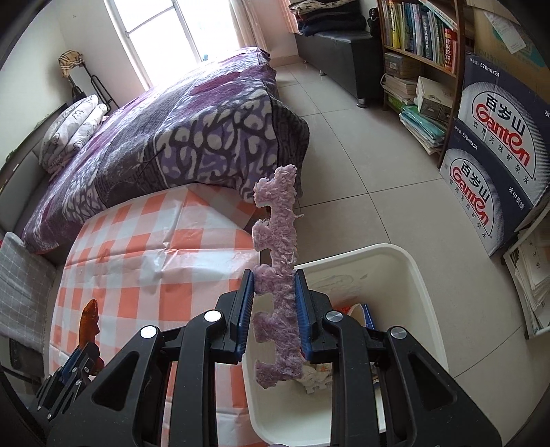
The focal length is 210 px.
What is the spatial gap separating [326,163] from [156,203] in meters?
0.581

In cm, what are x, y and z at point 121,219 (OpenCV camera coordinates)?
(-36.3, -1.1, 40.6)

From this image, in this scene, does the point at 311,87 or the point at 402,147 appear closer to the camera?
the point at 402,147

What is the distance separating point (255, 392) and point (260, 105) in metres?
0.486

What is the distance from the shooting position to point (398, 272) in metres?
0.243

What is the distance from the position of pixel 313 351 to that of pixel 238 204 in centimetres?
44.7

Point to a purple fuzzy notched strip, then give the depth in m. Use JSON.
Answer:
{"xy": [278, 261], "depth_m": 0.120}

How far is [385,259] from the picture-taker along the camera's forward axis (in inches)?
9.79

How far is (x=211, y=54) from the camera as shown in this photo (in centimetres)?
173.4

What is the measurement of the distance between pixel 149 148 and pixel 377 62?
994mm

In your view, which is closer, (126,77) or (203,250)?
(203,250)

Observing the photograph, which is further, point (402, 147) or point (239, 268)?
point (402, 147)

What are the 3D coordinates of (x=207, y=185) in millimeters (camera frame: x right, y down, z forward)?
(-157, -91, 468)

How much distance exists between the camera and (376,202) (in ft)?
1.942

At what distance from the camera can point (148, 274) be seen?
29.2 cm

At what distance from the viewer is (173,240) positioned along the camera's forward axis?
33.4cm

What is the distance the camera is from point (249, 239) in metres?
0.340

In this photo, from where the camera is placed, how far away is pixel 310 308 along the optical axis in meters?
0.082
